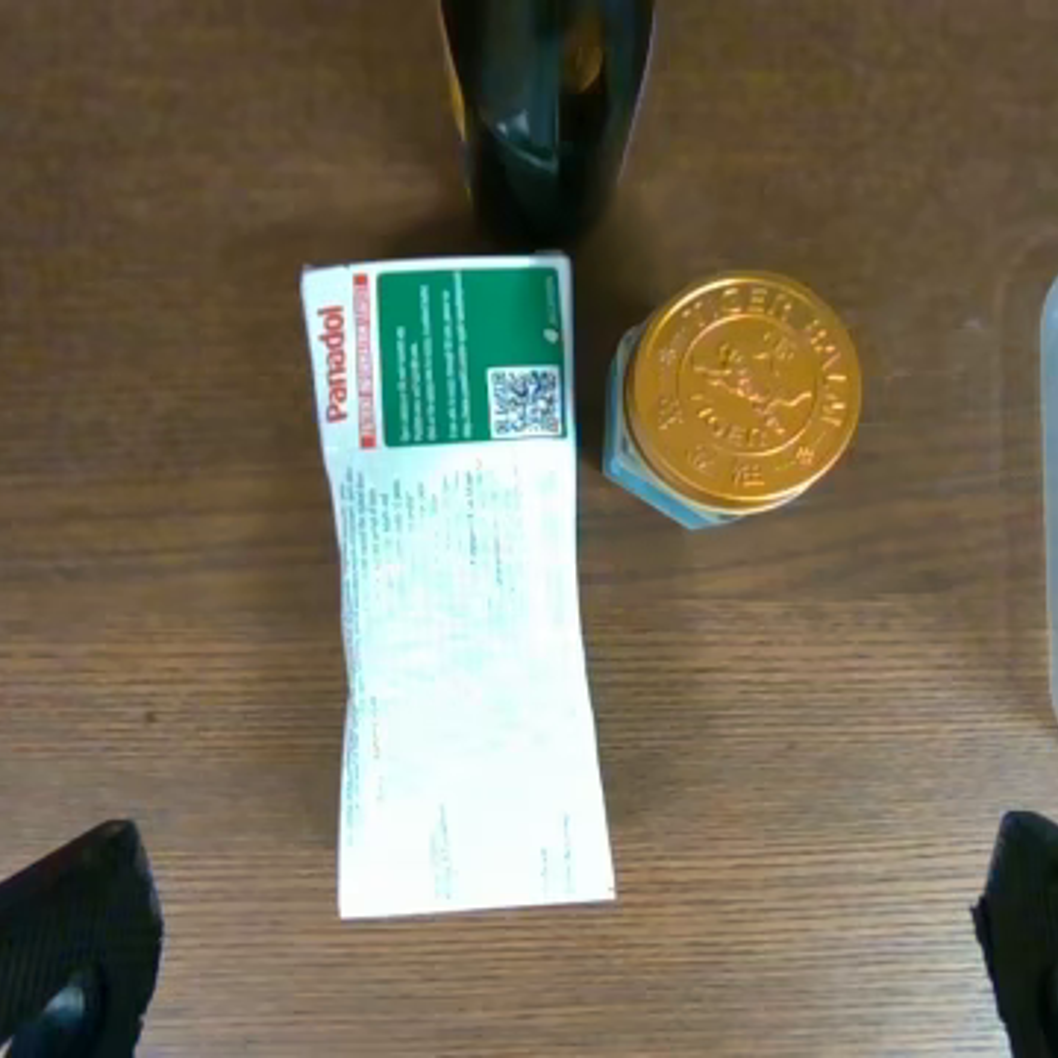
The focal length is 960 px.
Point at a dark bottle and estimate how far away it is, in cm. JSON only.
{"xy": [548, 57], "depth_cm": 14.0}
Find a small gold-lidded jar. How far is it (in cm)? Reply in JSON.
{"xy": [736, 386], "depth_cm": 15.7}
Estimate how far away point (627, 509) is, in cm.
20.8
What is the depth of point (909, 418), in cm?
21.2
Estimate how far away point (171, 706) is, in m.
0.201
